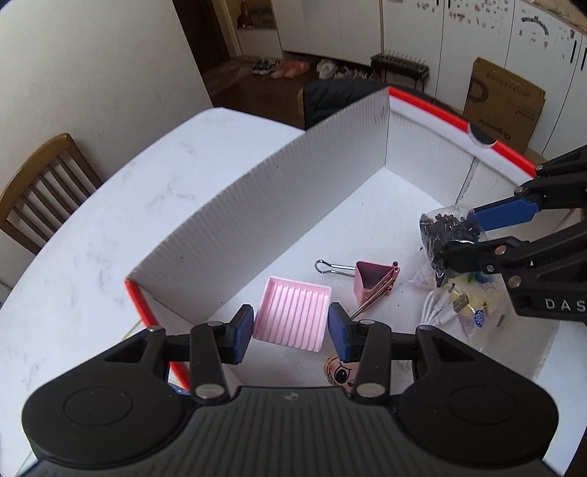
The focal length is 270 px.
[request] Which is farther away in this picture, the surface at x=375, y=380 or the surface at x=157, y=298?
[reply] The surface at x=157, y=298, it's more distant.
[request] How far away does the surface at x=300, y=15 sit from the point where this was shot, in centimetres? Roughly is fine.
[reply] 159 centimetres or so.
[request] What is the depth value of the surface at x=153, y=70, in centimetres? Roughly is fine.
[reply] 82 centimetres.
